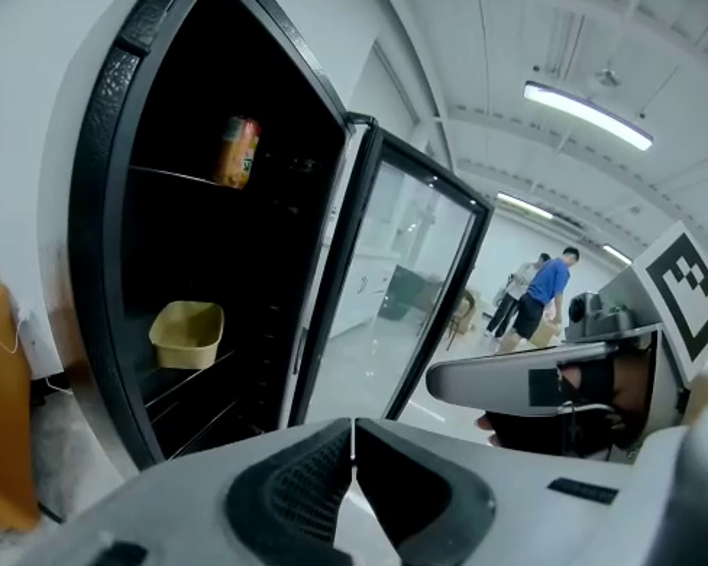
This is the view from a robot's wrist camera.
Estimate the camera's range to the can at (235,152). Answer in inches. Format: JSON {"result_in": 10.9}
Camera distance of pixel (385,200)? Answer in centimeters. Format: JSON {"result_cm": 42.2}
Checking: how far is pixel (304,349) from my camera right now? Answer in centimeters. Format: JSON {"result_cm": 45.5}
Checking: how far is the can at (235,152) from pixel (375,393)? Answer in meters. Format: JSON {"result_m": 0.681}
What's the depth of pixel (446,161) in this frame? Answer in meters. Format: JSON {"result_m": 3.642}
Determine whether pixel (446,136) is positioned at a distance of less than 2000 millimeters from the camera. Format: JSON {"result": false}
